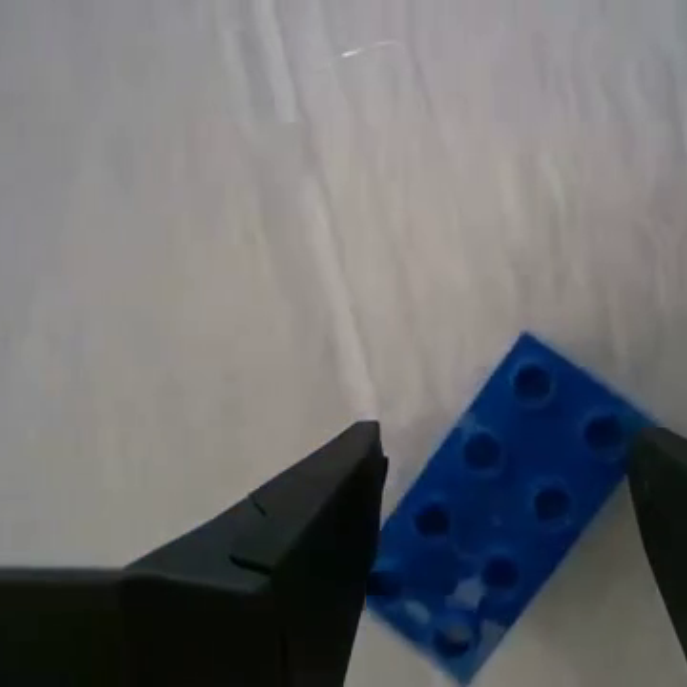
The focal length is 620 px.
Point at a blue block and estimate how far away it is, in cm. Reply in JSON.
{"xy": [518, 479], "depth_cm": 10.7}
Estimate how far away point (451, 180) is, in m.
0.141
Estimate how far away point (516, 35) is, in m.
0.141
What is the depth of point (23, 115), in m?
0.162
